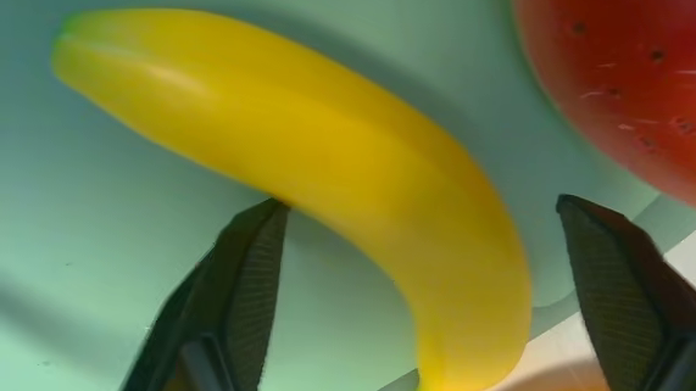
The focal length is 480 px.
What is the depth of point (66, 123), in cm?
11.2
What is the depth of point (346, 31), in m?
0.118
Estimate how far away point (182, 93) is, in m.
0.103
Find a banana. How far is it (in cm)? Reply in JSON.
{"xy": [355, 185], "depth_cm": 11.7}
